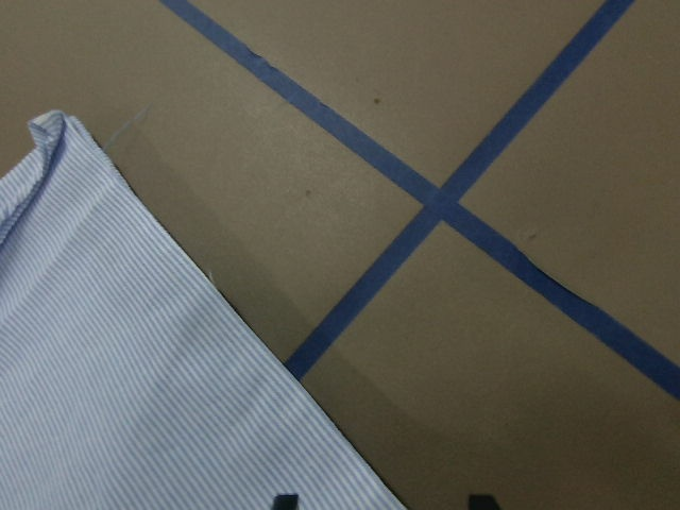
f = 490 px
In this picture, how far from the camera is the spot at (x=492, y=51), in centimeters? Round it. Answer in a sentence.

The range from the camera to the spot at (x=492, y=51) is 23 cm.

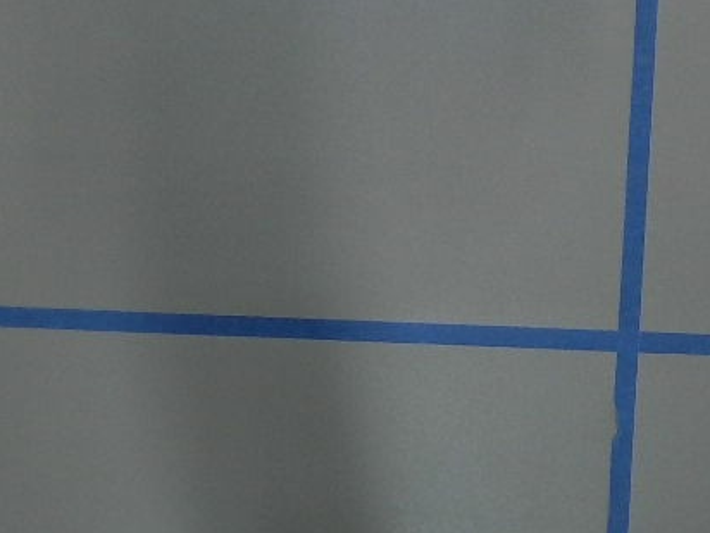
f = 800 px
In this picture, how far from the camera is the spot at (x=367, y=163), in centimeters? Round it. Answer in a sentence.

The range from the camera to the spot at (x=367, y=163) is 37 cm.

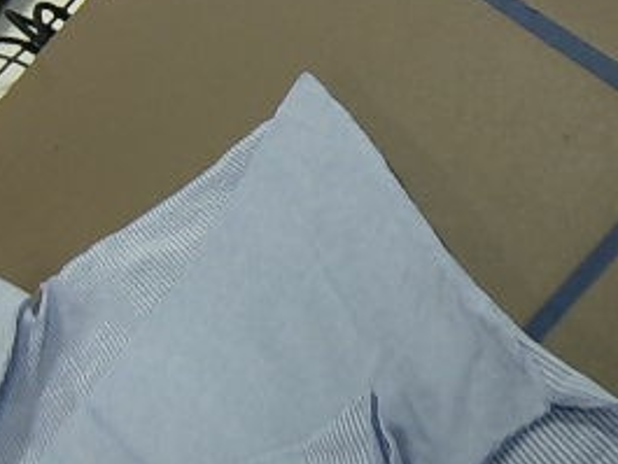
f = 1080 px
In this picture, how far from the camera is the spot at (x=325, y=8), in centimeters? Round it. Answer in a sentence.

The range from the camera to the spot at (x=325, y=8) is 57 cm.

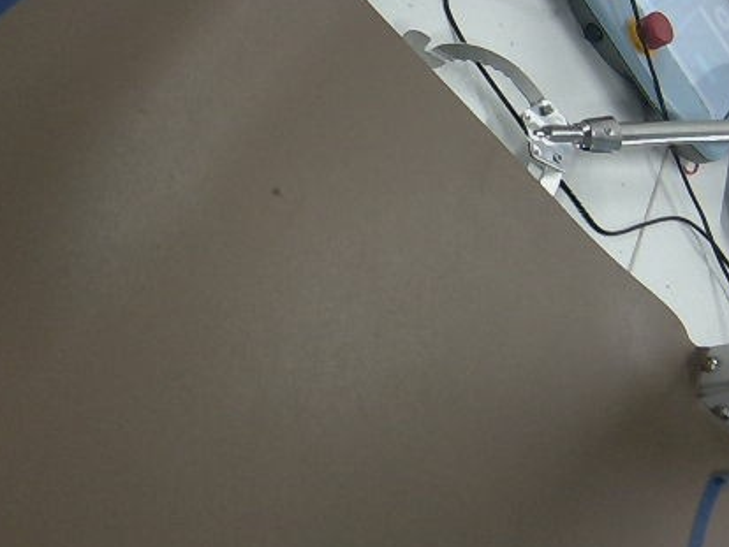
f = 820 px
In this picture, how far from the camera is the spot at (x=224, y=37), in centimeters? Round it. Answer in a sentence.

The range from the camera to the spot at (x=224, y=37) is 32 cm.

